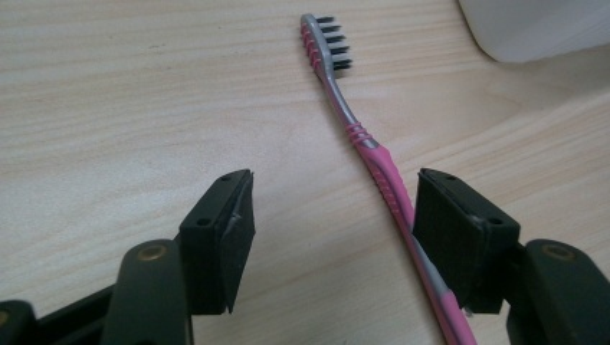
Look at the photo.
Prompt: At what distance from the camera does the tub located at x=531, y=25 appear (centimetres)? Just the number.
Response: 14.5

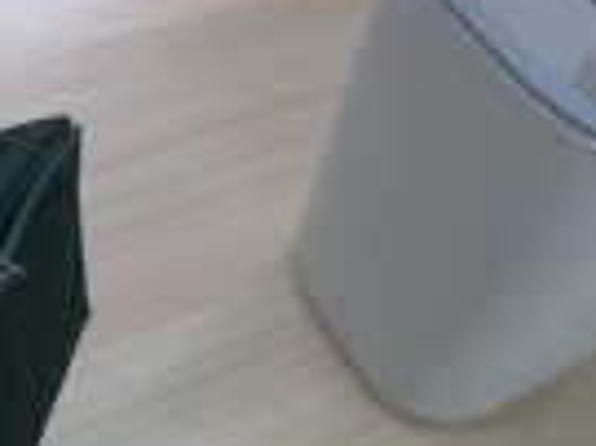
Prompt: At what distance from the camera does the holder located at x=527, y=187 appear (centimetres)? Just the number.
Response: 16.8

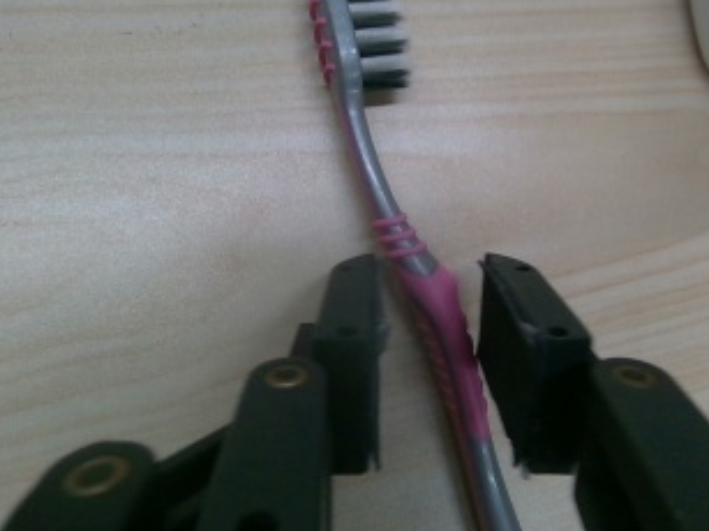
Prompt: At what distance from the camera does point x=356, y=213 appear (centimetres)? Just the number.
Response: 11.2

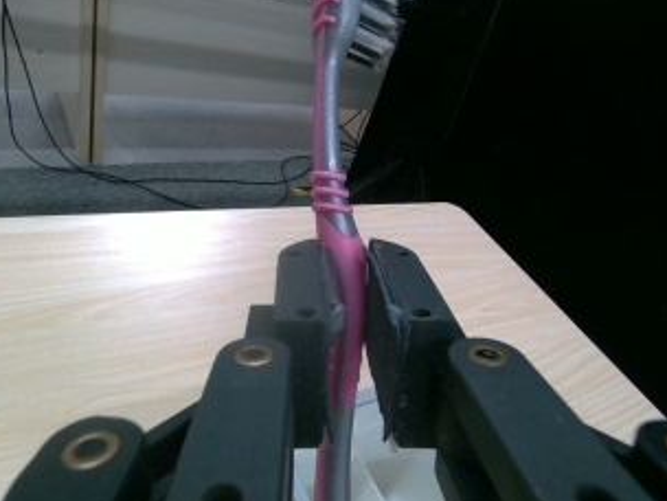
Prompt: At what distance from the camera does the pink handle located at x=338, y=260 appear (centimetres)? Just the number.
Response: 10.1

